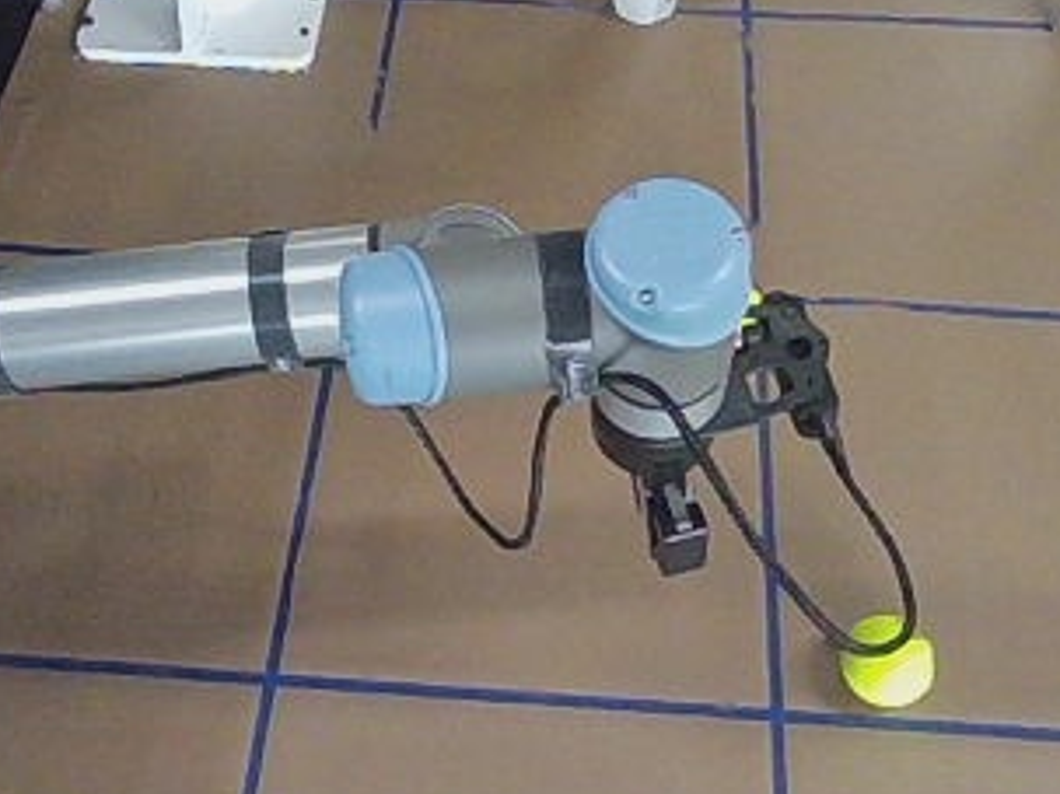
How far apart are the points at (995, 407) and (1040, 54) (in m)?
0.476
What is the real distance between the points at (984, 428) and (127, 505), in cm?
75.5
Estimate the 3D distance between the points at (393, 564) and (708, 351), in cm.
54.0
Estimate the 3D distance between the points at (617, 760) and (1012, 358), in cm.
53.2
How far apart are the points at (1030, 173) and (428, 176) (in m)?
0.618
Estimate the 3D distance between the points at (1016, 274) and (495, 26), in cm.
61.5
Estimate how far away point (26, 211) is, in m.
1.292
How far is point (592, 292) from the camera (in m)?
0.595
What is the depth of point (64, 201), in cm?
130.1
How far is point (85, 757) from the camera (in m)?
0.985
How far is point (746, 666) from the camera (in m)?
1.028
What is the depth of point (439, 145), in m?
1.346
